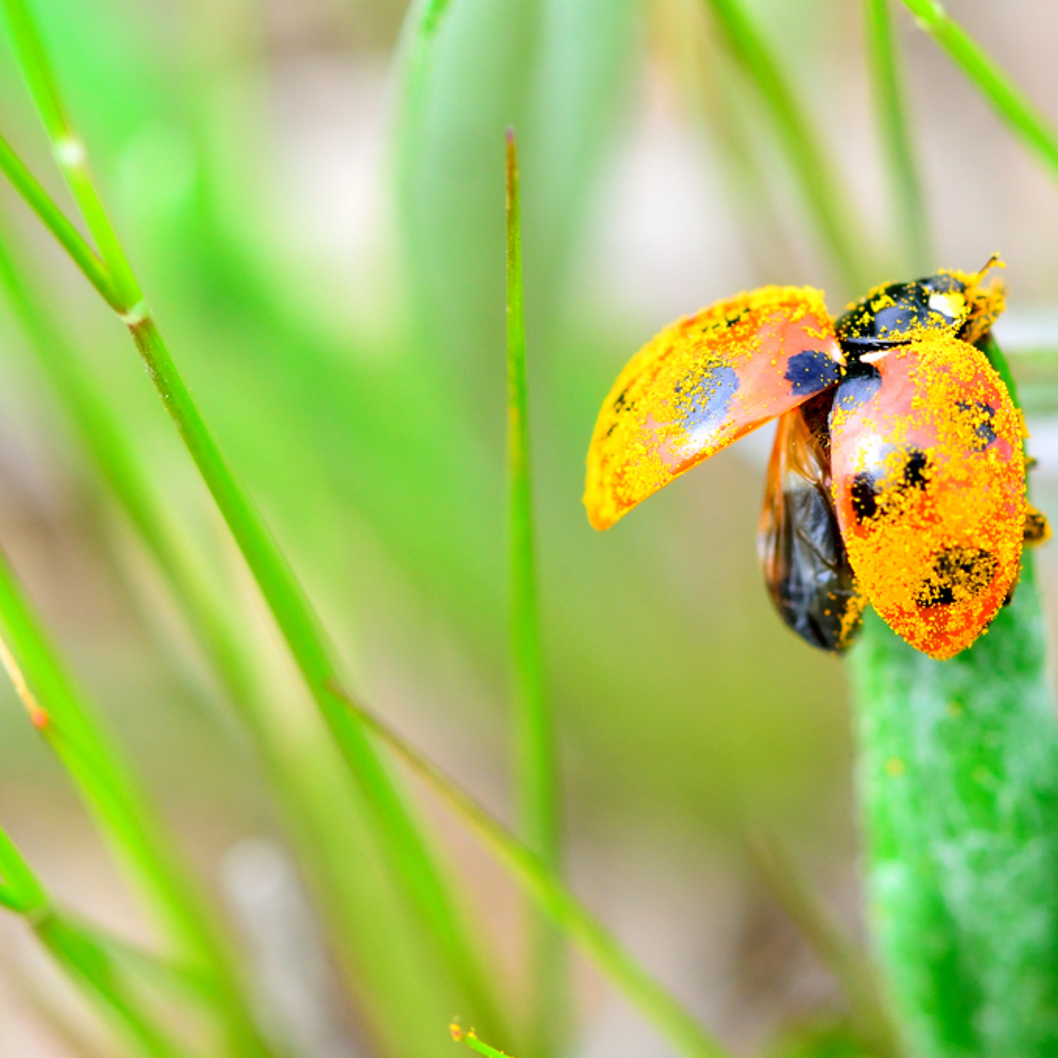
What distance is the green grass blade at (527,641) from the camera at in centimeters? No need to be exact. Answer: 4
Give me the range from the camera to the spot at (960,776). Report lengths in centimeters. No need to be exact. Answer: 3
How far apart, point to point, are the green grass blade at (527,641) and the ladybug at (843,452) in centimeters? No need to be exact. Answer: 1
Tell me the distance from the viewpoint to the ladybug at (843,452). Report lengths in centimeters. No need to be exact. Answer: 3
